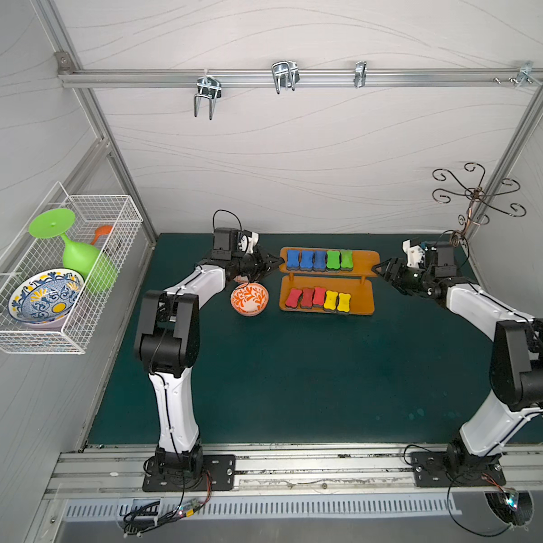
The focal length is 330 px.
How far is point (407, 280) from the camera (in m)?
0.84
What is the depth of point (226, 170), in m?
1.06
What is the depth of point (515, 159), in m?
1.00
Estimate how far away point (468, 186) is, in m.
0.92
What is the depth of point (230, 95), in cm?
88.0
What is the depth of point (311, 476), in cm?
75.3
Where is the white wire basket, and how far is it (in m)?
(62, 279), 0.640 m
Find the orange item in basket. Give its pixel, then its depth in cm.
(101, 231), 78.8 cm
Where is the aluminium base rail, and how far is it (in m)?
(259, 473), 0.767 m
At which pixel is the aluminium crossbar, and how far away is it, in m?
(517, 78), 0.793 m
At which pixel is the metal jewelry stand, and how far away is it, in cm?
(477, 199), 89.4 cm
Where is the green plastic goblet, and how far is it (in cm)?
(54, 223), 59.2 cm
